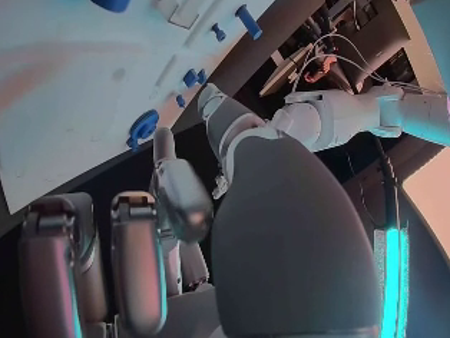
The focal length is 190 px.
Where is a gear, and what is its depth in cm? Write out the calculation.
Location: (141, 133)
Opposite edges: (127, 144), (157, 113)
Span in the image = √((157 − 127)² + (144 − 113)²) = 43 px
Actual span ≈ 7.3 cm
Distance = focal length × actual span ÷ span in the image = 190 × 7.3 ÷ 43 = 32.3 cm
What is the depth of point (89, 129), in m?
0.217
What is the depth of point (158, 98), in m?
0.303
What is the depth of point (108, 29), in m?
0.130
